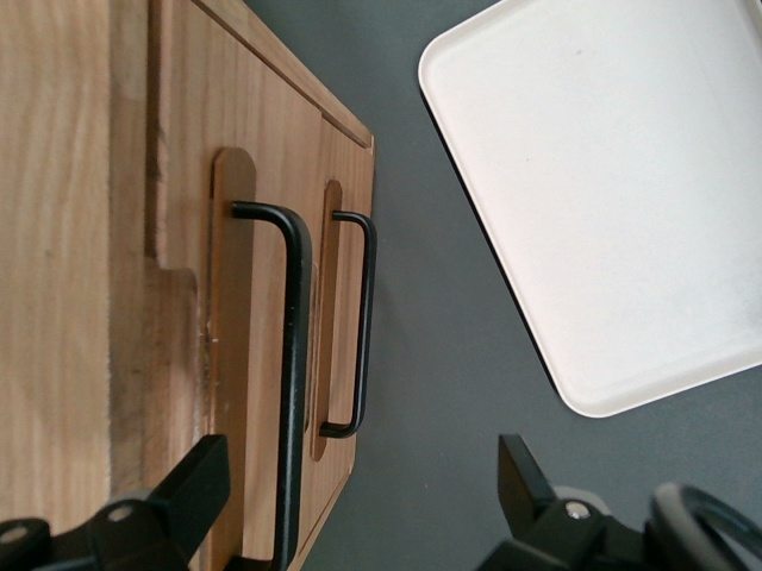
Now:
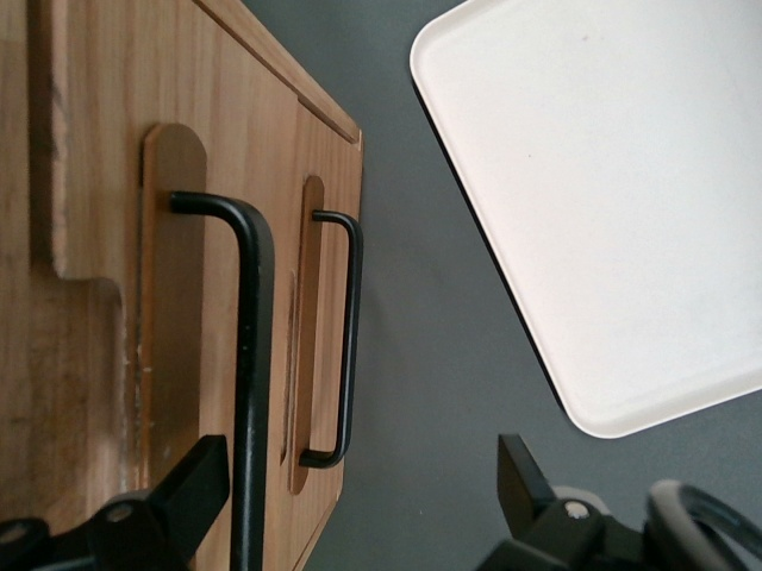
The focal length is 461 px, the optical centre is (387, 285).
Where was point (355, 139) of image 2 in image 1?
[368, 144]
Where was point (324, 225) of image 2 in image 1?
[342, 223]
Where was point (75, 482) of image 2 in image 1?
[165, 423]
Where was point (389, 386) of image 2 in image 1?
[398, 369]
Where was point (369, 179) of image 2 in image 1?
[380, 180]
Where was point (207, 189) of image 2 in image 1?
[256, 198]
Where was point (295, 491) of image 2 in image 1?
[316, 458]
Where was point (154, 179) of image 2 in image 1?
[221, 192]
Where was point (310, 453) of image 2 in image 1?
[328, 425]
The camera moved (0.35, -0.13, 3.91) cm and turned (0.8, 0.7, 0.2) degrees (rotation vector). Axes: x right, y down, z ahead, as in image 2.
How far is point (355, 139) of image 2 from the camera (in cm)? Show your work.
Match in image 1: (368, 144)
Lens distortion: small
Without the rotation = (368, 144) rotated by (-0.8, -0.7, -0.2) degrees = (362, 151)
Shift in y = 151 - 139 = 12 px
Pixels from centre = 151 - 285 = -134 px
Depth = (focal length * move down - pixels from centre * move ahead) / shift = (461 * (-0.13) - (-134) * 3.91) / 12 = (-59.93 - (-523.94)) / 12 = 464.01 / 12 = 38.7 cm
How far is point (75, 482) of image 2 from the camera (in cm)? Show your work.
Match in image 1: (165, 423)
Lens distortion: small
Without the rotation = (165, 423) rotated by (-0.8, -0.7, -0.2) degrees = (158, 432)
Shift in x = 158 - 75 = 83 px
Pixels from centre = 158 - 387 = -229 px
Depth = (focal length * move right - pixels from centre * move ahead) / shift = (461 * 0.35 - (-229) * 3.91) / 83 = (161.35 - (-895.39)) / 83 = 1056.74 / 83 = 12.7 cm
